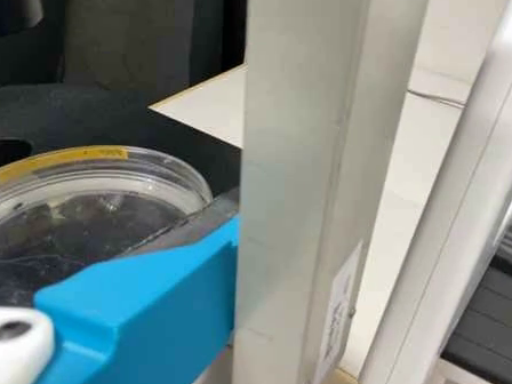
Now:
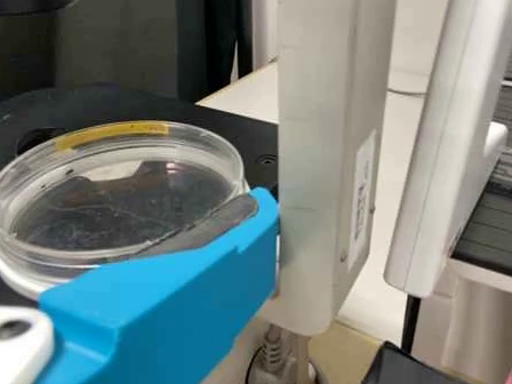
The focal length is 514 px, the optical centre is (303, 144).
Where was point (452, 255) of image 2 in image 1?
[441, 355]
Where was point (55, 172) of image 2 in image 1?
[2, 206]
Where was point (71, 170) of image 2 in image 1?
[20, 204]
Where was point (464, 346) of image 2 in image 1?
out of view
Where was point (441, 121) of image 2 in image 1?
[444, 231]
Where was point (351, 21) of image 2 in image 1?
[335, 156]
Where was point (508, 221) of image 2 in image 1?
[509, 311]
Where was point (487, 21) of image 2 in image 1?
out of view
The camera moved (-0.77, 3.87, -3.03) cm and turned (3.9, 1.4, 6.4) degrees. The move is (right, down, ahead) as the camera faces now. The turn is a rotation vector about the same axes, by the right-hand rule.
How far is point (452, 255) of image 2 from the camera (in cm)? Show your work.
Same point in image 1: (441, 355)
Lens distortion: small
Without the rotation = (441, 355) rotated by (-3.9, -1.4, -6.4) degrees = (457, 379)
Shift in y = 379 - 255 = 124 px
Pixels from centre = 379 - 144 = 235 px
Depth = (focal length * move down - pixels from centre * move ahead) / shift = (514 * 3.87 - 235 * (-3.03)) / 124 = (1989.18 - (-712.05)) / 124 = 2701.23 / 124 = 21.8 cm
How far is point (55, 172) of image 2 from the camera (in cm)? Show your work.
Same point in image 1: (2, 206)
Lens distortion: small
Without the rotation = (2, 206) rotated by (-3.9, -1.4, -6.4) degrees = (-8, 278)
Shift in y = 278 - 172 = 106 px
Pixels from centre = 278 - 144 = 134 px
Depth = (focal length * move down - pixels from centre * move ahead) / shift = (514 * 3.87 - 134 * (-3.03)) / 106 = (1989.18 - (-406.02)) / 106 = 2395.2 / 106 = 22.6 cm
